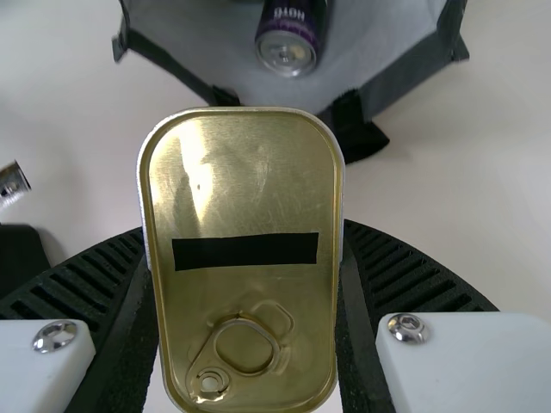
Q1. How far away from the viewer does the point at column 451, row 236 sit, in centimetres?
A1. 26.7 centimetres

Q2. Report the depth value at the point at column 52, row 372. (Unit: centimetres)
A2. 5.5 centimetres

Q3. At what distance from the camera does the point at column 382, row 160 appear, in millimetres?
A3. 290 millimetres

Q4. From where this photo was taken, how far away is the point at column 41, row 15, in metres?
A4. 0.371 metres

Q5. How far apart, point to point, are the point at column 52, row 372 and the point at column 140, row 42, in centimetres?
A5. 20.0 centimetres

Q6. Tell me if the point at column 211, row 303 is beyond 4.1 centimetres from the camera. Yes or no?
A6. yes

